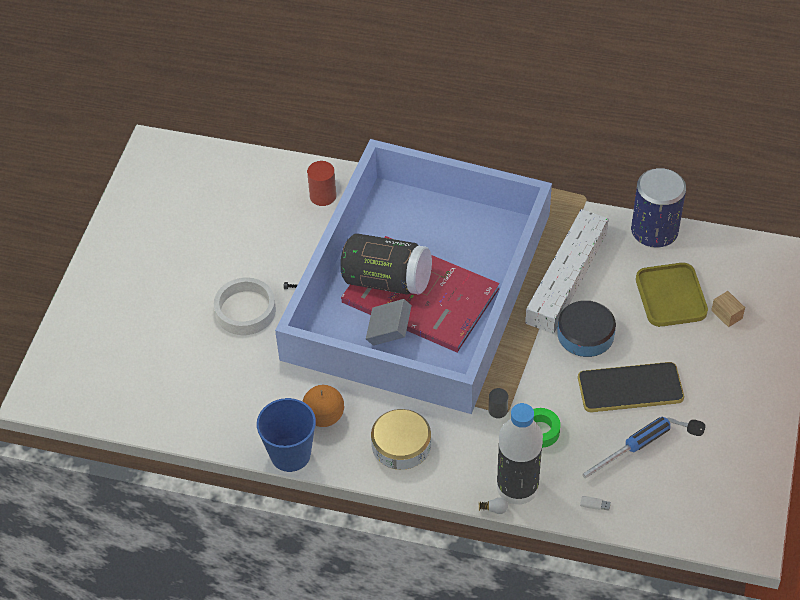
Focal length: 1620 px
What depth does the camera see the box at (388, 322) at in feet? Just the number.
7.8
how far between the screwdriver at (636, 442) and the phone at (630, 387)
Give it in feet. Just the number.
0.3
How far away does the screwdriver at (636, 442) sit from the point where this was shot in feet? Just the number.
7.5
